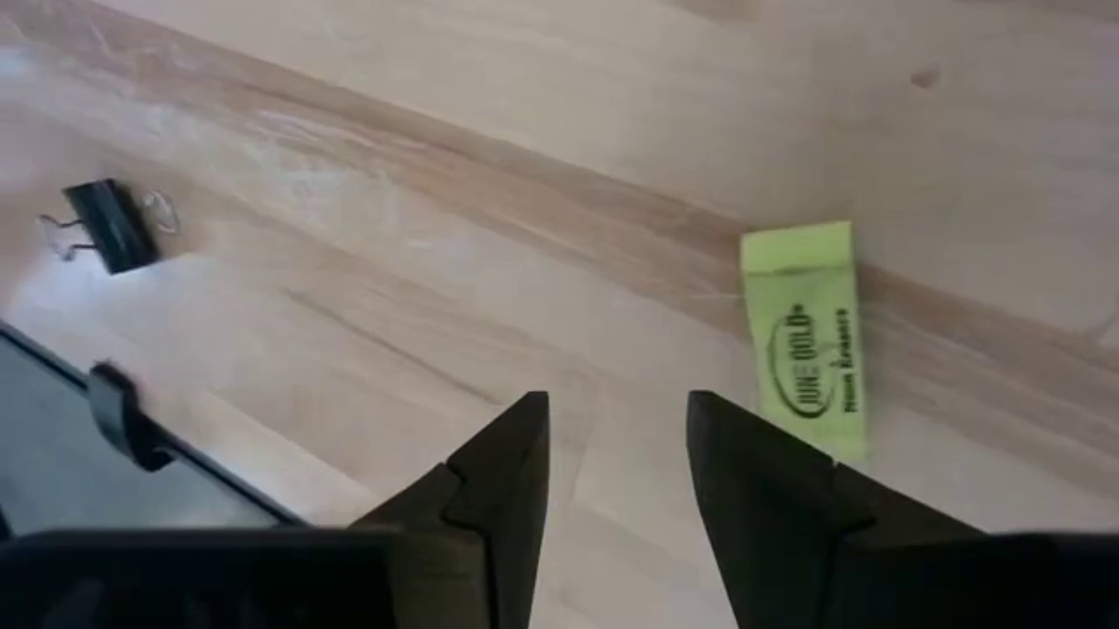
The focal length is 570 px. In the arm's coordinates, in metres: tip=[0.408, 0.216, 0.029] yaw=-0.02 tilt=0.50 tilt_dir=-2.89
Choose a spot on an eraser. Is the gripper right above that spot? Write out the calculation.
Eraser: pixel (805, 336)
Where the gripper would land: (664, 346)
Error right in the picture ≈ 0.029 m
Error up in the picture ≈ 0.013 m
Picture right, in the arm's axes = (cos(yaw), sin(yaw)) = (cos(-0.02), sin(-0.02)) = (1.000, -0.020)
Picture up, in the arm's axes = (-sin(yaw), cos(yaw)) = (0.020, 1.000)
Move = error right × picture right + error up × picture up = 0.029 × (1.000, -0.020) + 0.013 × (0.020, 1.000) = (0.029, 0.012) m
Target = tip + move = (0.408, 0.216) + (0.029, 0.012) = (0.437, 0.228) m
Length of the move = √(0.029² + 0.012²) = 0.031 m
Lined up (within 0.02 m)? 0.031 ≥ 0.02, so no
